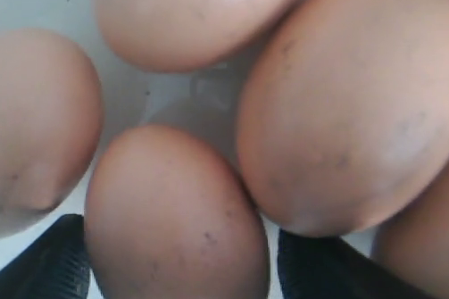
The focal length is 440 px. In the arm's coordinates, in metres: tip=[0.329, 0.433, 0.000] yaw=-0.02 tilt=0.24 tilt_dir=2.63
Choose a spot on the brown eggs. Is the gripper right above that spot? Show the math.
Brown eggs: pixel (178, 245)
Going straight down, the gripper lands at: (183, 244)
Gap right in the image ~ 0.004 m
Gap up in the image ~ 0.016 m
Image right, in the arm's axes = (cos(yaw), sin(yaw)) = (cos(-0.02), sin(-0.02)) = (1.000, -0.020)
Image up, in the arm's axes = (-sin(yaw), cos(yaw)) = (0.020, 1.000)
Move = gap right * image right + gap up * image up = 0.004 * (1.000, -0.020) + 0.016 * (0.020, 1.000) = (0.004, 0.016) m
Goal = tip + move = (0.329, 0.433) + (0.004, 0.016) = (0.333, 0.449) m
Length of the move = sqrt(0.004**2 + 0.016**2) = 0.016 m
Lined up (within 0.02 m)? 0.016 < 0.02, so yes
